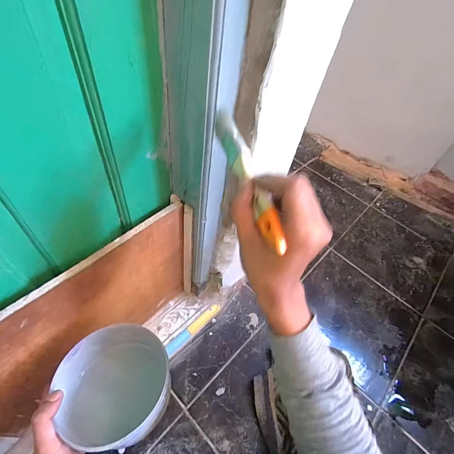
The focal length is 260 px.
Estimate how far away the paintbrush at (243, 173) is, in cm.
25.1
